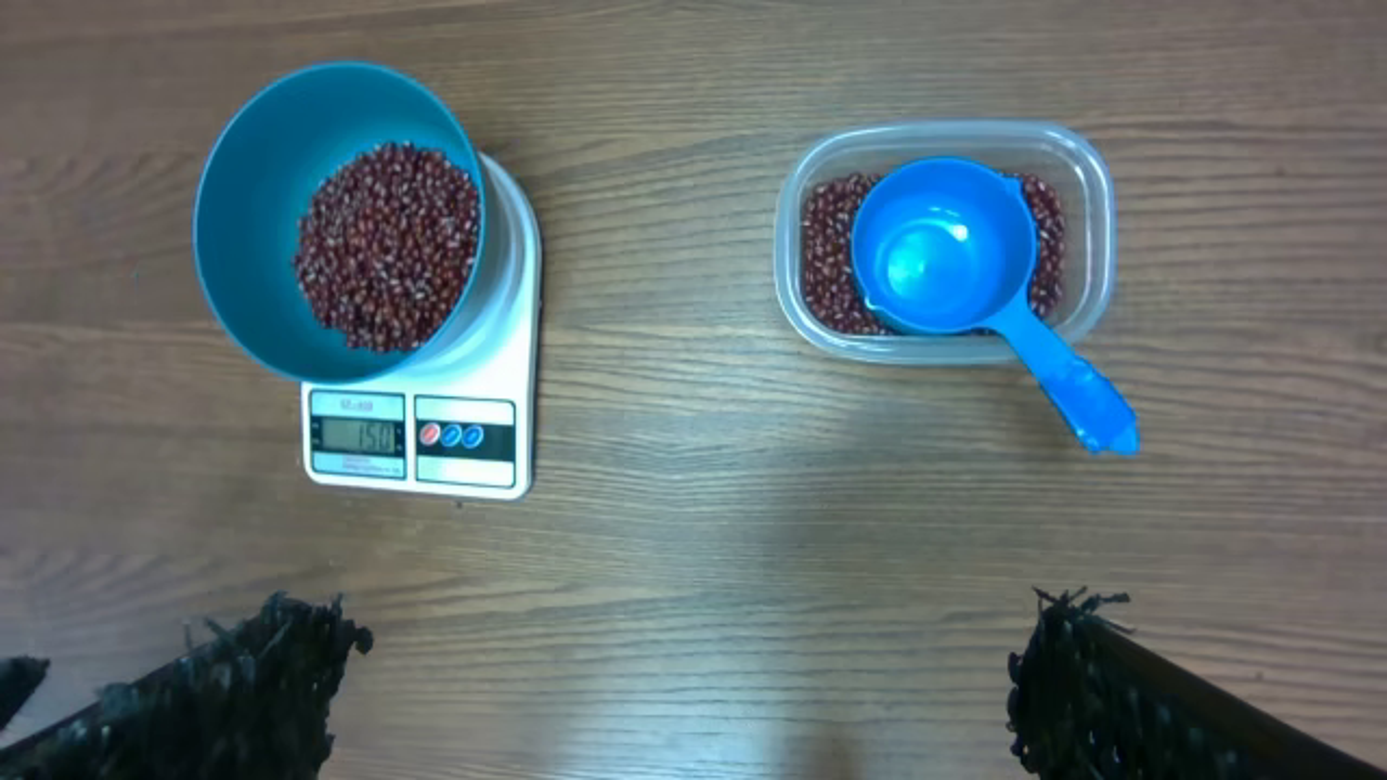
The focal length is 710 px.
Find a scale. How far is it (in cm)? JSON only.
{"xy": [425, 430], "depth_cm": 44.0}
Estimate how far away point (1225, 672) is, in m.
0.385
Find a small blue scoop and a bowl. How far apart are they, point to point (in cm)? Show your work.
Small blue scoop: at (941, 228), depth ≈ 38.7 cm
Bowl: at (343, 107), depth ≈ 39.1 cm
Difference in the image plane ≈ 34.0 cm
Depth difference = 39.1 − 38.7 = 0.4 cm
Total distance = √(difference in the image plane² + depth difference²) = √(34.0² + 0.4²) = 34.0 cm
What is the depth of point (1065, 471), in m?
0.401
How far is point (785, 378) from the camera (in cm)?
42.6
